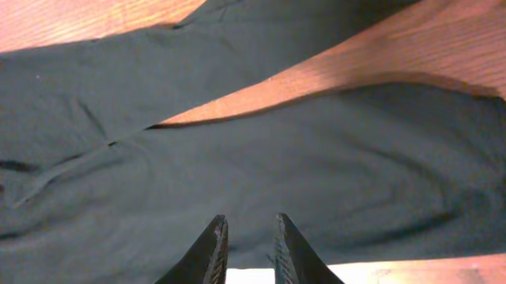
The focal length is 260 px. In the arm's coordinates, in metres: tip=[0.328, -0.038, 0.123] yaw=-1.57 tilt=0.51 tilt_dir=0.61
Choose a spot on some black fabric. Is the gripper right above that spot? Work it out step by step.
Black fabric: pixel (373, 160)
Going straight down, the gripper lands at: (298, 178)
Error right in the picture ≈ 0.059 m
Error up in the picture ≈ 0.017 m
Picture right, in the arm's axes = (cos(yaw), sin(yaw)) = (cos(-1.57), sin(-1.57)) = (0.001, -1.000)
Picture up, in the arm's axes = (-sin(yaw), cos(yaw)) = (1.000, 0.001)
Move = error right × picture right + error up × picture up = 0.059 × (0.001, -1.000) + 0.017 × (1.000, 0.001) = (0.017, -0.059) m
New position = tip + move = (0.328, -0.038) + (0.017, -0.059) = (0.345, -0.097) m
Length of the move = √(0.017² + (-0.059)²) = 0.061 m
Lined up (within 0.02 m)? 0.061 ≥ 0.02, so no
